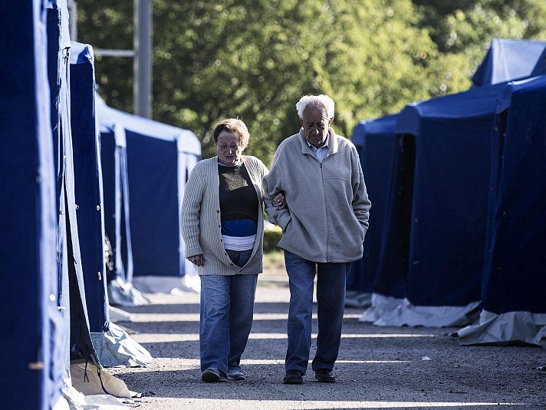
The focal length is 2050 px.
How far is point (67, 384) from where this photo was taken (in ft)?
35.3

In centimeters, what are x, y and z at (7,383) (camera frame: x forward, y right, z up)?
(889, -115, -77)

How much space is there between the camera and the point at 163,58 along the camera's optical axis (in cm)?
5414

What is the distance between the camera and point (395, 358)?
1634 centimetres

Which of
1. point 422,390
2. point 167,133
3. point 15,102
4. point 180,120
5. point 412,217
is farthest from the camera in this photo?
point 180,120

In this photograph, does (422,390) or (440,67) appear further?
(440,67)

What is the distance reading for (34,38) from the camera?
29.0 ft

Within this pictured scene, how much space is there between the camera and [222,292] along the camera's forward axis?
13.4 m

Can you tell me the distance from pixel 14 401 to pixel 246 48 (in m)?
43.5

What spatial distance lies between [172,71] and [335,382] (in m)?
41.3

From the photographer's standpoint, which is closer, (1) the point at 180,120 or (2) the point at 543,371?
(2) the point at 543,371

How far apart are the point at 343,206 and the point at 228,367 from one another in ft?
4.40

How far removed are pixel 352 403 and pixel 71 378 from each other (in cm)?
160

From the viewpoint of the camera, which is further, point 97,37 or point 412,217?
point 97,37

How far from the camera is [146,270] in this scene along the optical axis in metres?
31.6

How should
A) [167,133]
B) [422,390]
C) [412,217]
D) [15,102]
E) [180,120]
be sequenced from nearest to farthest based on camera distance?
[15,102] → [422,390] → [412,217] → [167,133] → [180,120]

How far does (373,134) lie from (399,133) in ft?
11.1

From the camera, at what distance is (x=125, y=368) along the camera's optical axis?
1463 centimetres

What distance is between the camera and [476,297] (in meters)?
21.7

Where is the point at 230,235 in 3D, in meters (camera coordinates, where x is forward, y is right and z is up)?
(13.47, -0.28, -0.20)

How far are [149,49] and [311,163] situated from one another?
24.6m

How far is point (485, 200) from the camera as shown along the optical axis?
21679mm

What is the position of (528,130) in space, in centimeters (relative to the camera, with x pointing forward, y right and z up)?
(1753, 219, 63)
